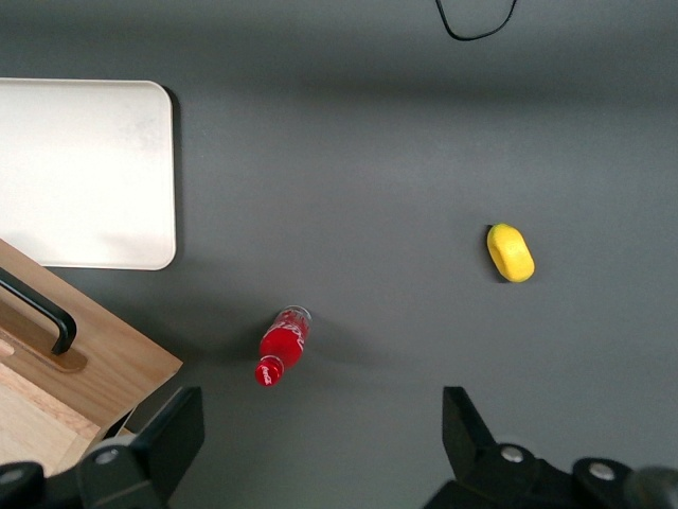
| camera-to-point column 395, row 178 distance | 0.58 meters |
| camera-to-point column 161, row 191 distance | 0.60 meters |
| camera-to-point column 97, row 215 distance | 0.60 meters |
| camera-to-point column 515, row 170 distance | 0.58 meters |
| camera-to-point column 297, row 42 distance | 0.56 meters |
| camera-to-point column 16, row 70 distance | 0.58 meters |
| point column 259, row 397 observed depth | 0.64 meters |
